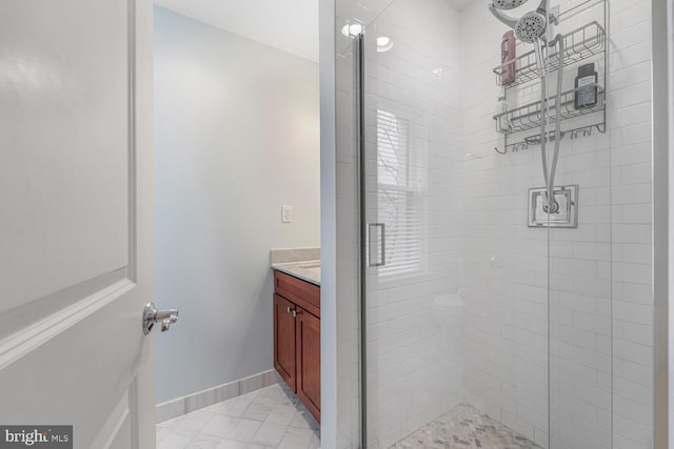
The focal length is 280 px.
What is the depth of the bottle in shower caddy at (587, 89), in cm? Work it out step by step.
Edge pixels: (586, 63), (586, 109)
Real span: about 18.4 cm
Apparent span = 109 - 63 = 46 px
Distance from the camera = focal length * real span / apparent span = 280 * 18.4 / 46 = 112.0 cm
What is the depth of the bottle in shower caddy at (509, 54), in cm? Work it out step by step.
Edge pixels: (508, 30), (507, 85)
Real span: about 25.6 cm
Apparent span = sqrt((508 - 507)^2 + (85 - 30)^2) = 55 px
Distance from the camera = focal length * real span / apparent span = 280 * 25.6 / 55 = 130.3 cm
